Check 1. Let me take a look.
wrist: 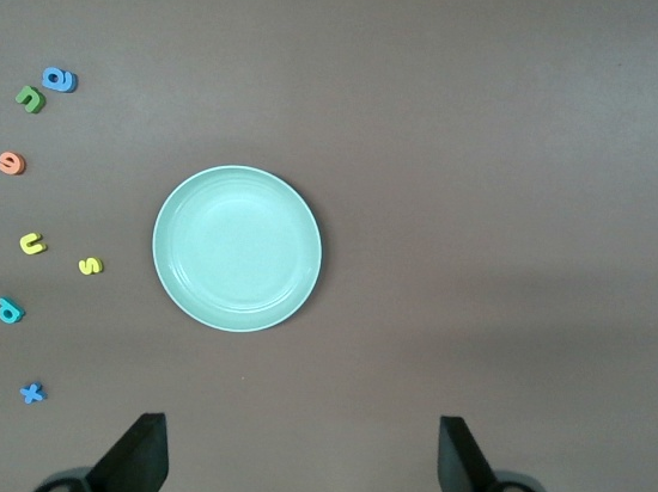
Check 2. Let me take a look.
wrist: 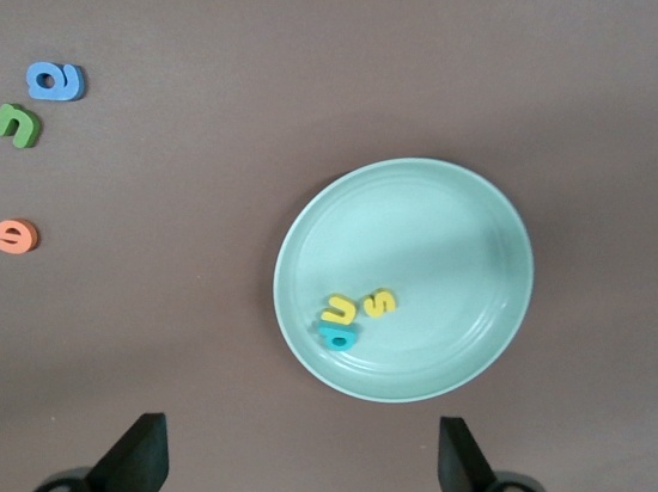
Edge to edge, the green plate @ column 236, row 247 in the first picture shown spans 201 mm.
